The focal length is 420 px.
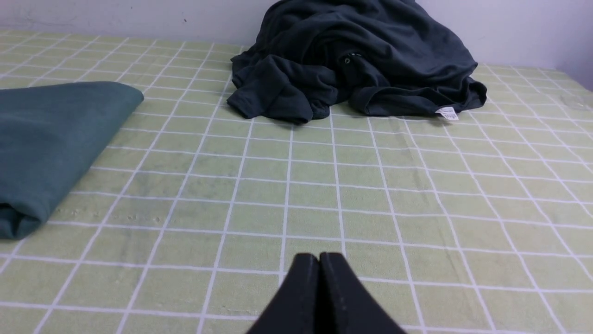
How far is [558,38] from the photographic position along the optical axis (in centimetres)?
73.8

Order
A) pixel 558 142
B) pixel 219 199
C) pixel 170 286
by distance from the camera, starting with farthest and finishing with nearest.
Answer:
pixel 558 142 > pixel 219 199 > pixel 170 286

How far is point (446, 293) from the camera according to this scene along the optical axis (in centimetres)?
30.9

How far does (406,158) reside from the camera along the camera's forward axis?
18.34 inches

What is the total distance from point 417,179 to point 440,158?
0.058 metres

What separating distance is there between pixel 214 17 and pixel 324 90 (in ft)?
0.986

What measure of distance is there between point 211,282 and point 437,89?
412 mm

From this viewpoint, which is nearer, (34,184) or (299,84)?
(34,184)

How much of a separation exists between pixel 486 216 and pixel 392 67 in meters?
0.236

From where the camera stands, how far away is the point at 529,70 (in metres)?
0.744

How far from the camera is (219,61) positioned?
0.668m

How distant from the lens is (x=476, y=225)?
14.89 inches

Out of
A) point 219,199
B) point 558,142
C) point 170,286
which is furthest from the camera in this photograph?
point 558,142

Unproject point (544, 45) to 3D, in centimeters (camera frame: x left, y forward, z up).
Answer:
(-42.3, 74.7, 22.8)

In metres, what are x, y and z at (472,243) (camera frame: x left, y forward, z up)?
(-0.142, 0.358, -0.058)

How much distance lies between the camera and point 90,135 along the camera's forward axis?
0.414 metres

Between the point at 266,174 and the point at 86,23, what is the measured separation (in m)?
0.519

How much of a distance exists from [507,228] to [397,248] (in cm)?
11.1

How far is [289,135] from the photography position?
488 mm

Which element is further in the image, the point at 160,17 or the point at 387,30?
the point at 160,17

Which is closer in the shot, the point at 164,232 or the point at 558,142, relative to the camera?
the point at 164,232

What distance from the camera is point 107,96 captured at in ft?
1.513

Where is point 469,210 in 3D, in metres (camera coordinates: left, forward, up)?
(-0.155, 0.396, -0.034)
